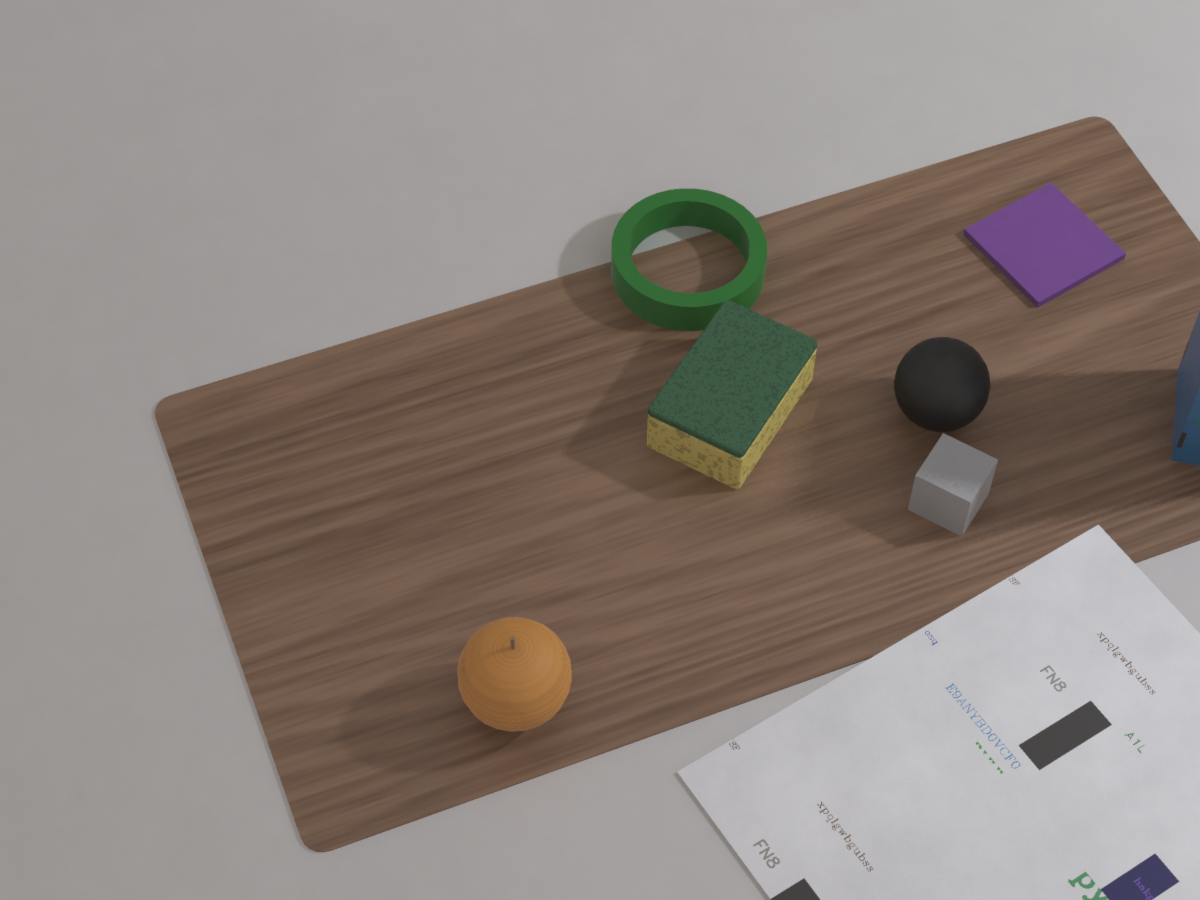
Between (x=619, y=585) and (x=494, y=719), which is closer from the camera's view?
(x=494, y=719)

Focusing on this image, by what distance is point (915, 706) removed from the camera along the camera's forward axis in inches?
46.18

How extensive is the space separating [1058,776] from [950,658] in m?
0.09

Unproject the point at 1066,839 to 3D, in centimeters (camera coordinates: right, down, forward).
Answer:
(24.7, 20.7, 112.7)

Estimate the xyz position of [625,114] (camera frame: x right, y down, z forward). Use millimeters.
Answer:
(17, -226, 1434)

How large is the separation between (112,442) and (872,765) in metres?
0.49

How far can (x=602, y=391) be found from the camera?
1298 mm

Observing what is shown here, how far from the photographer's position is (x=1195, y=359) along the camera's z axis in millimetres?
1245

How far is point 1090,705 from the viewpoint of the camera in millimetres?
1174

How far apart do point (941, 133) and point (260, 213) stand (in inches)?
17.94

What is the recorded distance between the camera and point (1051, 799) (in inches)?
44.91

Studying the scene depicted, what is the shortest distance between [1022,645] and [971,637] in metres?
0.03

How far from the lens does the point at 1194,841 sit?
1.13m

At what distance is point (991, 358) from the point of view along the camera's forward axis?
1.31 meters

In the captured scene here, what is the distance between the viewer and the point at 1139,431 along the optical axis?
1282mm

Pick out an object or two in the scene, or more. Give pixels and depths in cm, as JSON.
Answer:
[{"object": "sponge", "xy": [731, 393], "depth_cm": 124.9}]

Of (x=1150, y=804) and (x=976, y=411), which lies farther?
(x=976, y=411)

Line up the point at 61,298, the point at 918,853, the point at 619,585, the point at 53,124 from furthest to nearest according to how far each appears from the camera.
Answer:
the point at 53,124 > the point at 61,298 > the point at 619,585 > the point at 918,853
